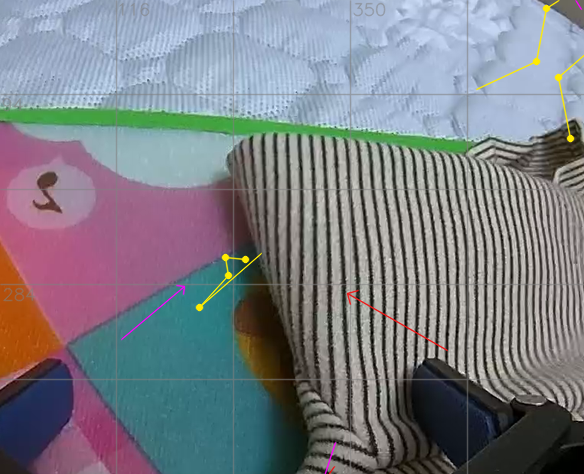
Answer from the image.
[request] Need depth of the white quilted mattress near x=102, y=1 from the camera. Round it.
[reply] About 30 centimeters
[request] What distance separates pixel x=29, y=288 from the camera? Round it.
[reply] About 16 centimeters
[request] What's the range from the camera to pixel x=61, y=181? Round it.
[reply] About 19 centimeters
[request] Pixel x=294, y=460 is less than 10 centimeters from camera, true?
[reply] Nope
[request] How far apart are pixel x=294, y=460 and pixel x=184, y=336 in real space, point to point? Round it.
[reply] About 5 centimeters
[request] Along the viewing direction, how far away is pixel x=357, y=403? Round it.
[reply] About 14 centimeters
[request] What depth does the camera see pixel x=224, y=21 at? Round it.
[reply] About 31 centimeters
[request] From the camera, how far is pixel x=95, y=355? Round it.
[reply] About 15 centimeters
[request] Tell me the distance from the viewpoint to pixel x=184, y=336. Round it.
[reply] About 17 centimeters
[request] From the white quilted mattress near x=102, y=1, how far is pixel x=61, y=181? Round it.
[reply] About 16 centimeters
